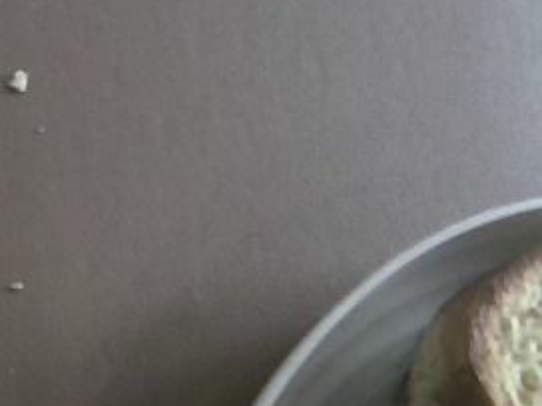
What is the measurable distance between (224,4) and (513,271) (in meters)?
0.079

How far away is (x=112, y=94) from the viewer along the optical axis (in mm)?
180

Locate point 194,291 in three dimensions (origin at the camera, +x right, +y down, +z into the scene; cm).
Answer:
(-1.5, 1.7, 17.9)

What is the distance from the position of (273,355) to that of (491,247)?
5.5 centimetres

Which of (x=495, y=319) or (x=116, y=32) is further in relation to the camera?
(x=116, y=32)

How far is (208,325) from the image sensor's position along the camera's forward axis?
179 millimetres

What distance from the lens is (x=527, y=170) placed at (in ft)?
0.731

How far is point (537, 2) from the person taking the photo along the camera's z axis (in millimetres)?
235

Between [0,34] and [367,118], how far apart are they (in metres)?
0.080

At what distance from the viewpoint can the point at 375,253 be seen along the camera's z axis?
0.656 ft

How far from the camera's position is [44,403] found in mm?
161

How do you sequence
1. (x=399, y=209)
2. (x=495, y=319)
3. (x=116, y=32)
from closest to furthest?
(x=495, y=319) < (x=116, y=32) < (x=399, y=209)

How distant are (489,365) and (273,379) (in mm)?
43

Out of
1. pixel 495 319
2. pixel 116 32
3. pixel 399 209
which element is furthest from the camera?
pixel 399 209

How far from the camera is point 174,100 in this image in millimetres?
186

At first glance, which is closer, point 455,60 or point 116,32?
point 116,32

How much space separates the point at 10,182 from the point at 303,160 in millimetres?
62

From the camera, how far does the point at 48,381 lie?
16.3 centimetres

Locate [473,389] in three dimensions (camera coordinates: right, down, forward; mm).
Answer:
(33, 31, 157)

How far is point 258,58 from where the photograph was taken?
0.645 feet

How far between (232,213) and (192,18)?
41mm

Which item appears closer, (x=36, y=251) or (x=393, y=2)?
(x=36, y=251)

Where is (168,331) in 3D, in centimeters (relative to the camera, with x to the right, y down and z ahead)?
(-1.9, 2.4, 17.5)
